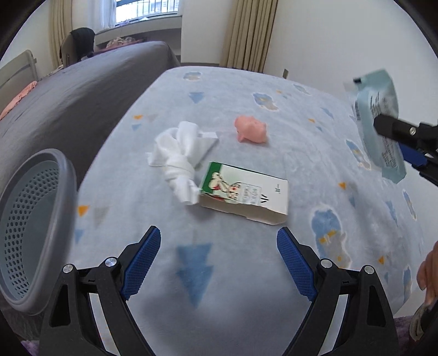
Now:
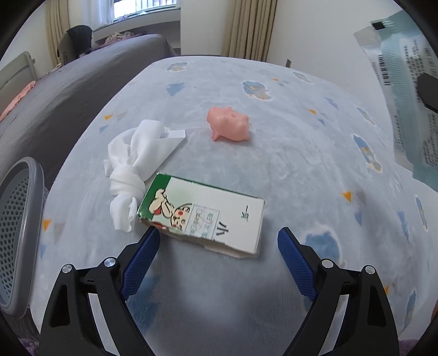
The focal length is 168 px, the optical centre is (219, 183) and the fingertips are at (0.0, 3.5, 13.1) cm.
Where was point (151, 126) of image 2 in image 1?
[190, 127]
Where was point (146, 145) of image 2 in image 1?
[191, 141]
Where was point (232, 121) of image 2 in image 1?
[256, 127]
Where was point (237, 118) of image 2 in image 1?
[259, 124]
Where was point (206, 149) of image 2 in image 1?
[235, 147]
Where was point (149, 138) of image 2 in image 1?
[192, 136]
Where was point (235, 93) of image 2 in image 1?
[249, 104]
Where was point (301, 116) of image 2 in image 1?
[303, 124]
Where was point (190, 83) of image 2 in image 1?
[209, 92]
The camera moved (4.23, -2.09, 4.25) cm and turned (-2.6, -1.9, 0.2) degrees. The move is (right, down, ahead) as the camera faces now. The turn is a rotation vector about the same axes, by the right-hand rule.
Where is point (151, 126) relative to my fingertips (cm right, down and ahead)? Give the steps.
In image 1: (190, 127)
Lens distortion: too large to triangulate
Depth: about 15.7 cm
Right of the camera: about -7.0 cm
Down from the camera: about -5.9 cm
Offset = (right, down, depth) - fingertips = (-7.0, -5.9, 15.7) - (0.0, 3.5, 13.1) = (-7.0, -9.4, 2.6) cm
Between the fingers? no
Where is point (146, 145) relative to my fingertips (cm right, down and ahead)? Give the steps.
In image 1: (191, 141)
Lens distortion: too large to triangulate
Depth: about 14.2 cm
Right of the camera: about -6.7 cm
Down from the camera: about -3.5 cm
Offset = (right, down, depth) - fingertips = (-6.7, -3.5, 14.2) - (0.0, 3.5, 13.1) = (-6.7, -7.0, 1.1) cm
Between the fingers? no
